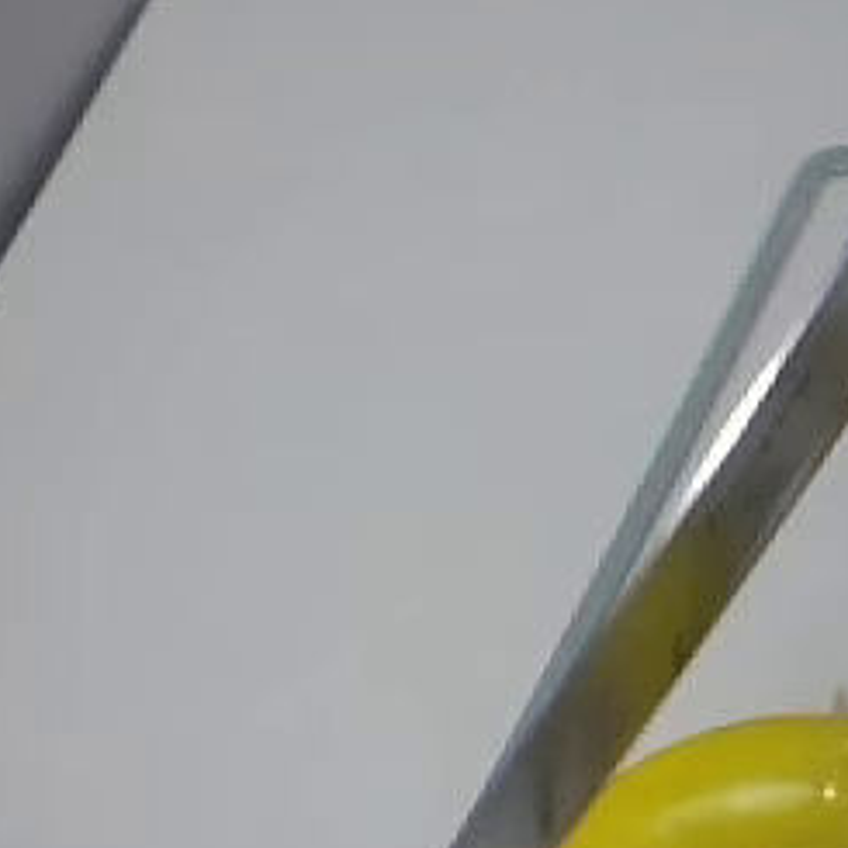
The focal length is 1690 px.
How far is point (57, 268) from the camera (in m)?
0.493
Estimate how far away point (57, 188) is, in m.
0.502
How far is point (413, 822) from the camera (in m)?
0.409
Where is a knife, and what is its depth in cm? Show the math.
Position in the image: (704, 513)
Endpoints: (686, 419), (800, 492)
Apparent size = √((800 − 686)² + (492 − 419)²) = 135 px
True size ≈ 3.4 cm
Depth = focal length × true size ÷ apparent size = 1690 × 3.4 ÷ 135 = 42.6 cm
